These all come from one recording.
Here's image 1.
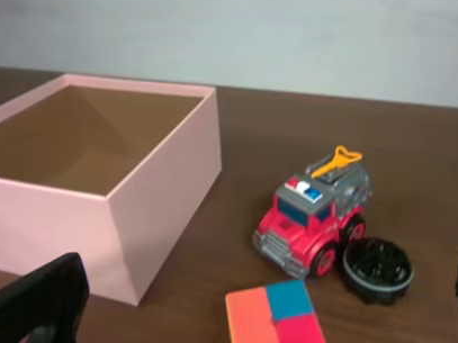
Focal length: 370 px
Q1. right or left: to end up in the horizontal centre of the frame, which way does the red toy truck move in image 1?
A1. left

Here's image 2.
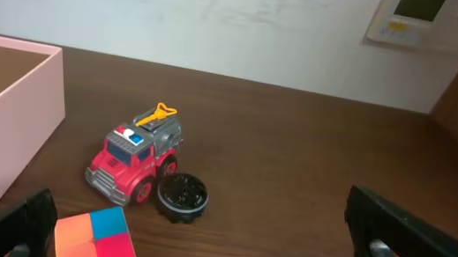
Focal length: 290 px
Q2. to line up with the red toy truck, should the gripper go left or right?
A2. left

